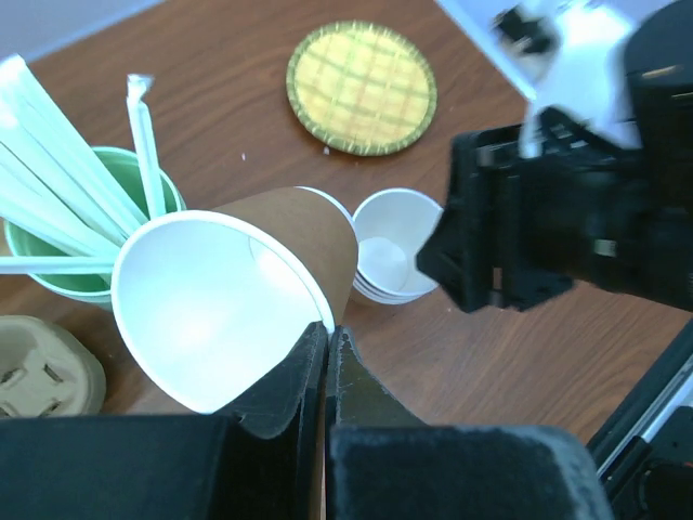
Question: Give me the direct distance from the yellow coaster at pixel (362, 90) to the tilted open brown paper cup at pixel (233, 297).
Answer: 39.6 cm

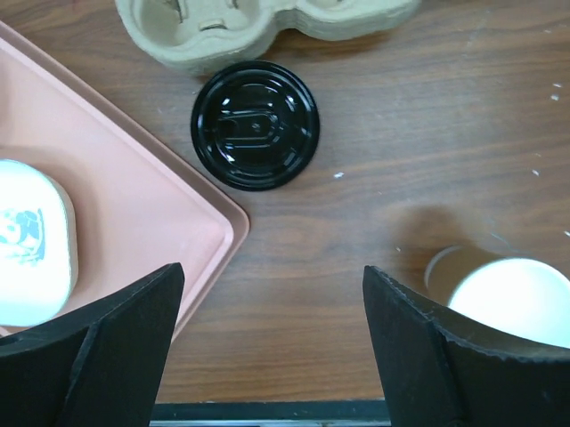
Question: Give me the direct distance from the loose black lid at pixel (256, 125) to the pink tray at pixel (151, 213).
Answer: 13.4 cm

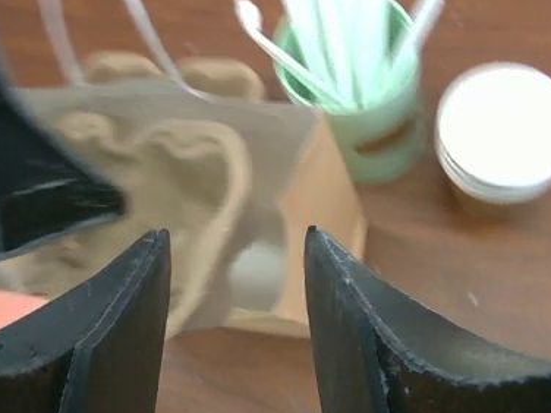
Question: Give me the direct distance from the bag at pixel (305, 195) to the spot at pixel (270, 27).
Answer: 40.2 cm

